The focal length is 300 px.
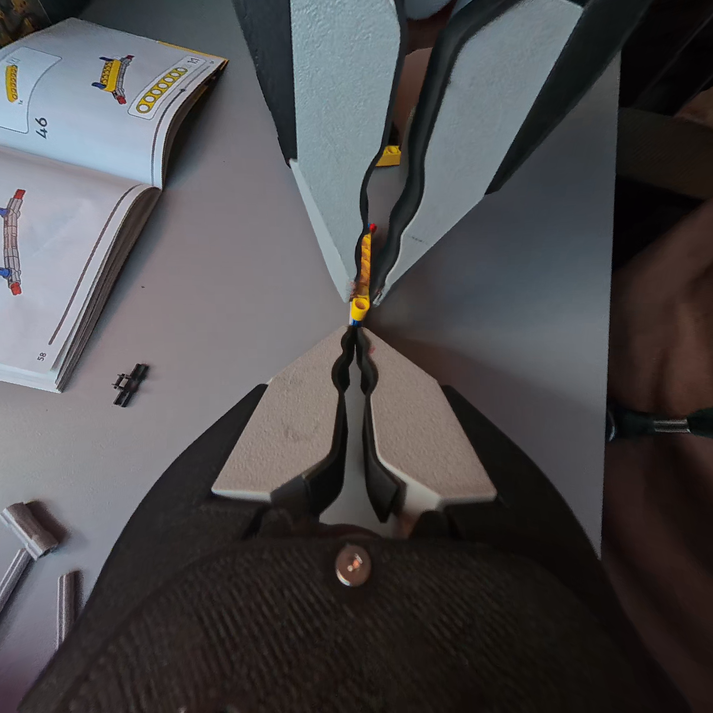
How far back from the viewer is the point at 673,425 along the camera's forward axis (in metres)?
0.170

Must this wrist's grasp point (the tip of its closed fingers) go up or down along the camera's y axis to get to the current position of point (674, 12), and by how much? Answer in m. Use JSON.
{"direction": "up", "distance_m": 0.543}

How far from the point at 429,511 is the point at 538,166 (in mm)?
253

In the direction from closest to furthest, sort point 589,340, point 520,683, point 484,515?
point 520,683 < point 484,515 < point 589,340

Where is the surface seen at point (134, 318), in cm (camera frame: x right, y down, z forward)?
(-11.3, -2.0, 15.3)

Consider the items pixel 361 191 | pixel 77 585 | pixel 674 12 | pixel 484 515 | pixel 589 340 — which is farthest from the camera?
pixel 674 12

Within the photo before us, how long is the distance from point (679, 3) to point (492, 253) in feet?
2.357

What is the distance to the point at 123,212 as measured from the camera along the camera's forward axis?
154 mm

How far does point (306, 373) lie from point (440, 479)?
0.053 meters

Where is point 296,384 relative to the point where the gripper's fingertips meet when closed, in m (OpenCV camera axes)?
(-0.019, 0.024, -0.057)

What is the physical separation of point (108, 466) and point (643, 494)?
0.286 meters

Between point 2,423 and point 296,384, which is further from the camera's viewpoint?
point 2,423

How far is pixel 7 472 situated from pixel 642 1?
0.254 meters

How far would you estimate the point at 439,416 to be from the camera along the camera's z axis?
0.084 metres

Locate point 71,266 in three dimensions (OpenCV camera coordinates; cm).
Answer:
(-13.8, -4.3, 14.5)

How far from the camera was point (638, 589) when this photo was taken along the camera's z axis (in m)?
0.171

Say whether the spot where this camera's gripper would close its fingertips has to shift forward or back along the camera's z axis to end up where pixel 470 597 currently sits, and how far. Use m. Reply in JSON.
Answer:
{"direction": "back", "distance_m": 0.106}

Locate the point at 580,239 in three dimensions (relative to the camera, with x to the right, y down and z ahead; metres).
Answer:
(0.148, -0.078, 0.198)

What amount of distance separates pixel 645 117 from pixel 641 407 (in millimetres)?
311

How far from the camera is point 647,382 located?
0.193 meters

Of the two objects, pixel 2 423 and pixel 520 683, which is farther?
pixel 2 423

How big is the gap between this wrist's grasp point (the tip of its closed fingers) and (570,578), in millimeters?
120

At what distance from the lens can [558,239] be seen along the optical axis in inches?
7.72

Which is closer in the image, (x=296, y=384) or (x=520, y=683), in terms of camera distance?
(x=520, y=683)

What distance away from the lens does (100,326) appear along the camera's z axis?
150 millimetres

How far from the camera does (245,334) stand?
15.7 centimetres

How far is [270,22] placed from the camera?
0.066 meters
